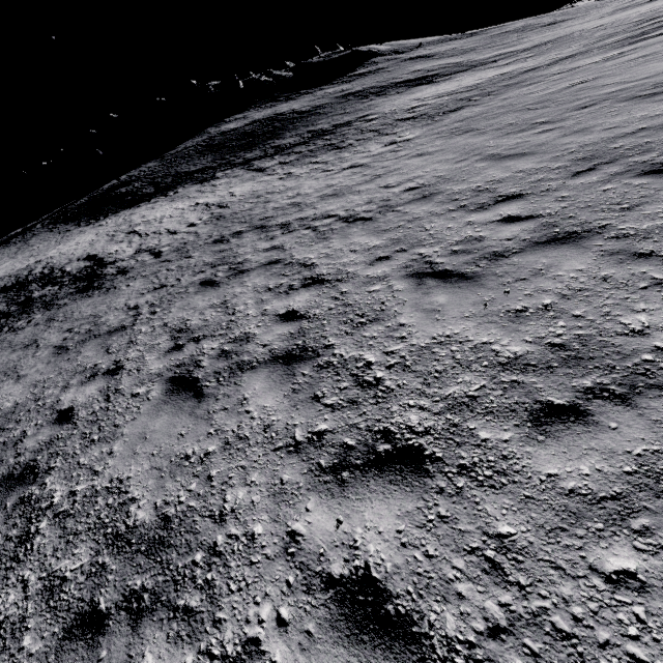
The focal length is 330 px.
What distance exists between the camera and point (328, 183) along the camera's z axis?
13688 millimetres

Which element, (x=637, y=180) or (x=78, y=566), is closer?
(x=78, y=566)

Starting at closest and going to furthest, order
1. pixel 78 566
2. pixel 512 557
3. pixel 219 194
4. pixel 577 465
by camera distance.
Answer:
pixel 512 557, pixel 577 465, pixel 78 566, pixel 219 194

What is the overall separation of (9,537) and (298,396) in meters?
3.60

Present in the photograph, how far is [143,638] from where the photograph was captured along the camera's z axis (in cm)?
242

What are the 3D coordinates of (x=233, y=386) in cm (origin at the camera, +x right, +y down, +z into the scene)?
(-133, 75, 451)

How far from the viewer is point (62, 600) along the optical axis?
289cm

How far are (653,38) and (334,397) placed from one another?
81.4 ft

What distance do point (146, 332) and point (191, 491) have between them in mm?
4991

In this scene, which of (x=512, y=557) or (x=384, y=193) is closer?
(x=512, y=557)

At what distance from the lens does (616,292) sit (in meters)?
3.50

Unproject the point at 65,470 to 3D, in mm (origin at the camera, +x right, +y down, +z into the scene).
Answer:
(-3469, 1819, 4328)

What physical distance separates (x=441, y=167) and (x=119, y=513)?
10.8 meters

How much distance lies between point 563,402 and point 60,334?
11.8 m

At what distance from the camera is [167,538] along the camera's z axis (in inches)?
118

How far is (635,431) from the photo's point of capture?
7.79 feet

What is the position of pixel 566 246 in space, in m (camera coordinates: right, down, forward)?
(3.17, -1.16, 4.48)

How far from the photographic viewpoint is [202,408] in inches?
171

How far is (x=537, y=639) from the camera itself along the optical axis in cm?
174

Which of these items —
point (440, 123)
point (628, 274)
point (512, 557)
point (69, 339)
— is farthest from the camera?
point (440, 123)

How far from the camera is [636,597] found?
5.72 feet

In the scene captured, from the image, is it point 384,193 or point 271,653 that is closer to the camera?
point 271,653

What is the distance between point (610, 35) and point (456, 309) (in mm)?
32092
